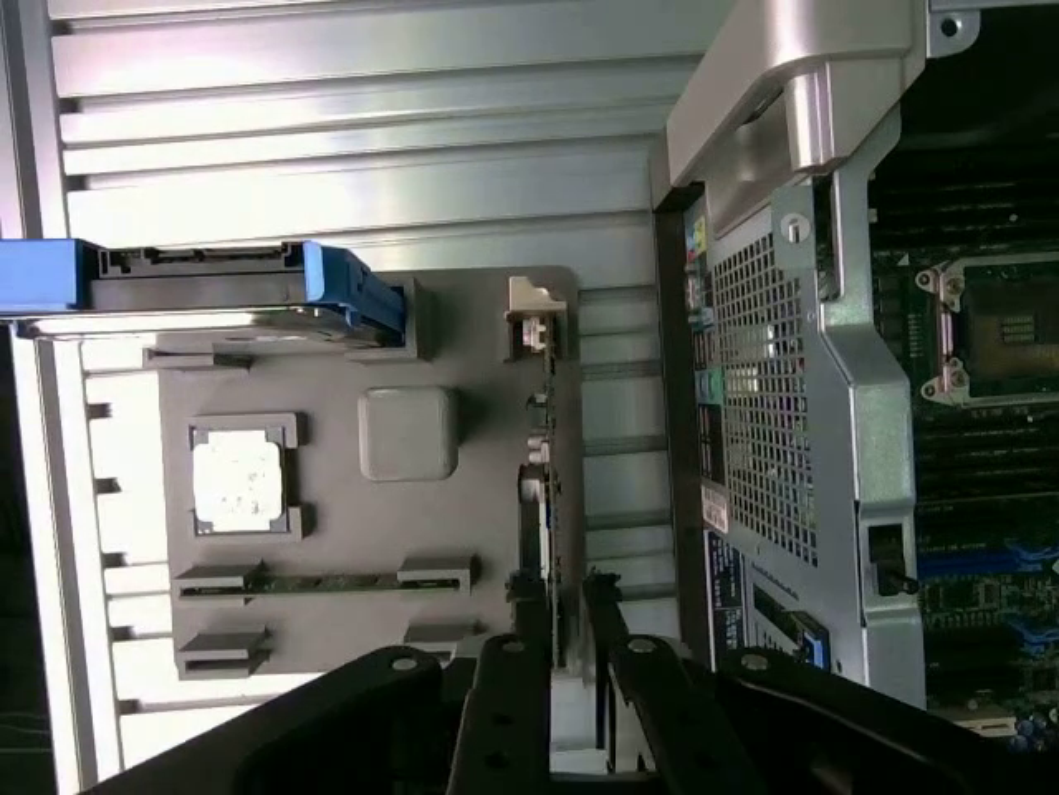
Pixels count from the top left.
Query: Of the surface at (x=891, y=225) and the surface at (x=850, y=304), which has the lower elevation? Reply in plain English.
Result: The one that's lower is the surface at (x=891, y=225).
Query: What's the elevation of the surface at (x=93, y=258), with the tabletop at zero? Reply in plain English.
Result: The surface at (x=93, y=258) is 156 millimetres above the tabletop.
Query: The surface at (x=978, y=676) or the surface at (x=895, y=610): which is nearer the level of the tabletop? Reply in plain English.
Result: Of the surface at (x=978, y=676) and the surface at (x=895, y=610), the surface at (x=978, y=676) is lower.
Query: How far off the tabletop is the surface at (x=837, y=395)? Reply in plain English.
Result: Measured up from the tabletop, the surface at (x=837, y=395) is at 161 millimetres.
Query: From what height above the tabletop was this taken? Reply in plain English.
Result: The camera is 343 millimetres above the tabletop.
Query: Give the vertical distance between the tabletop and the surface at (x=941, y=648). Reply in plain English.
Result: Measured up from the tabletop, the surface at (x=941, y=648) is at 18 millimetres.
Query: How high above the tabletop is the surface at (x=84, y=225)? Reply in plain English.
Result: Relative to the tabletop, the height of the surface at (x=84, y=225) is 0 millimetres.
